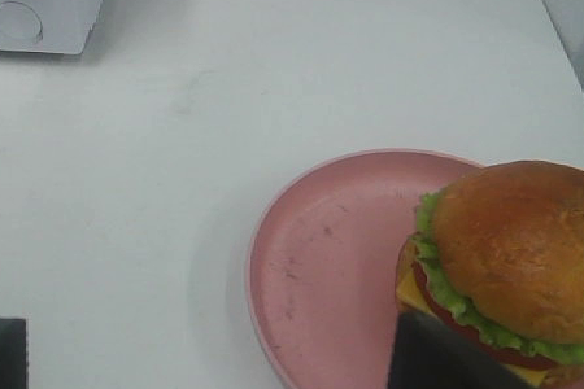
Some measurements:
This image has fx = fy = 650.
<question>Depth estimate for the pink plate at (x=326, y=284), please. No need to be exact.</question>
<answer>40 cm.</answer>
<question>So is the burger at (x=527, y=265) left of the fingers, or right of them?</question>
<answer>Right.</answer>
<question>I need to line up with the pink plate at (x=326, y=284). How far sideways? No need to be exact.</question>
<answer>8 cm to the right.</answer>
